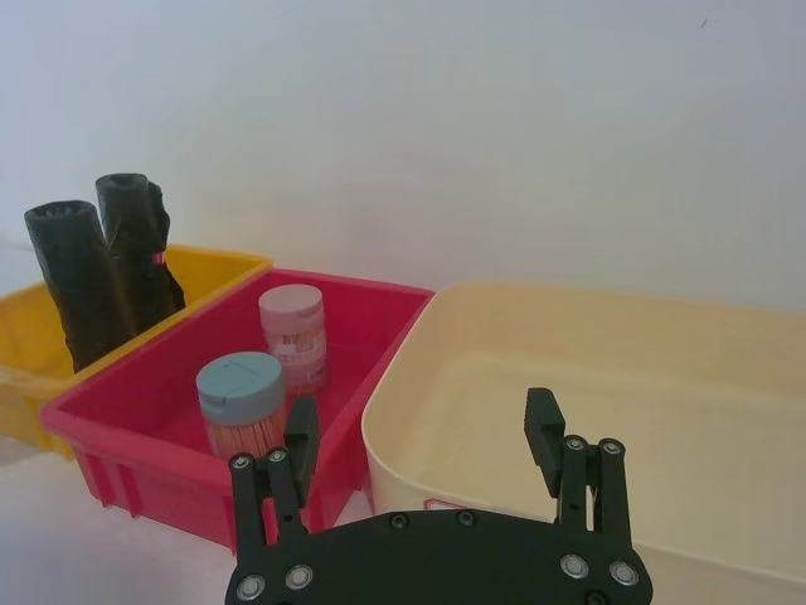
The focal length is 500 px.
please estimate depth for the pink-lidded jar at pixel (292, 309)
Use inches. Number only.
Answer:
14.7
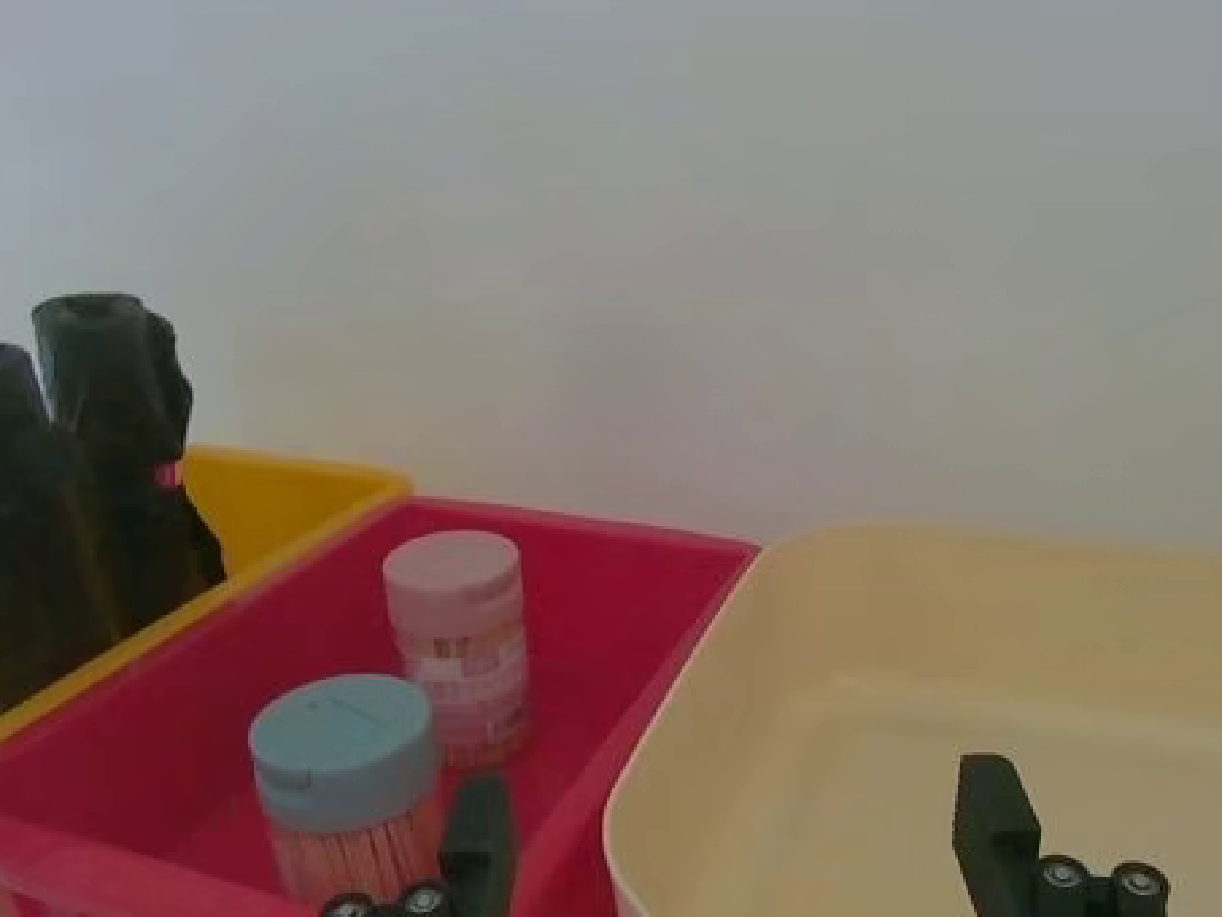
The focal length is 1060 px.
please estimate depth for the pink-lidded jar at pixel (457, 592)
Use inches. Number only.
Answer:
14.6
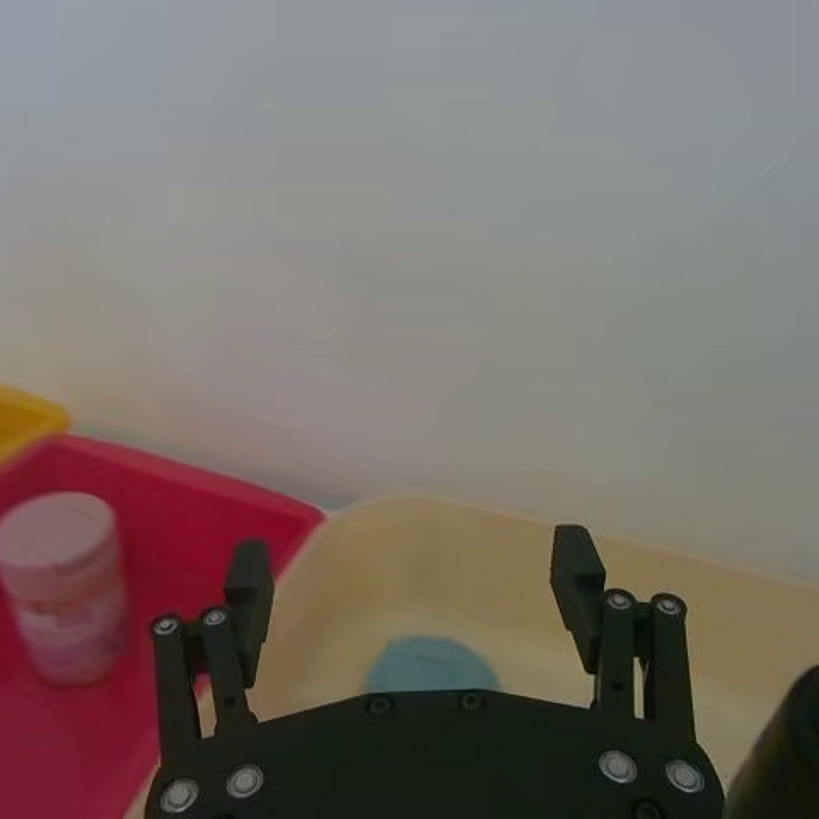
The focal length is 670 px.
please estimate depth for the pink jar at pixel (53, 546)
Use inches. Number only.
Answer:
11.0
